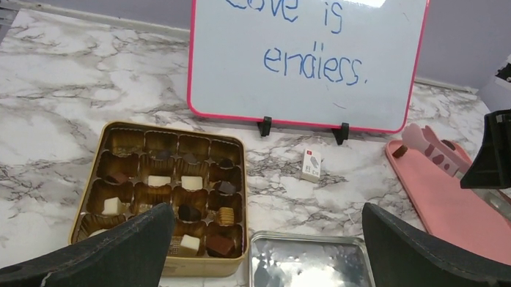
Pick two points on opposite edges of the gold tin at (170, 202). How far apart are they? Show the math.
True size ≈ 18.1 cm
Edge pixels: (84, 190), (245, 213)
Apparent size = sqrt((245 - 84)^2 + (213 - 190)^2) = 163 px
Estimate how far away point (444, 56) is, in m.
0.833
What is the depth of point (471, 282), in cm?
6.5
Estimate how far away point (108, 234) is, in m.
0.102
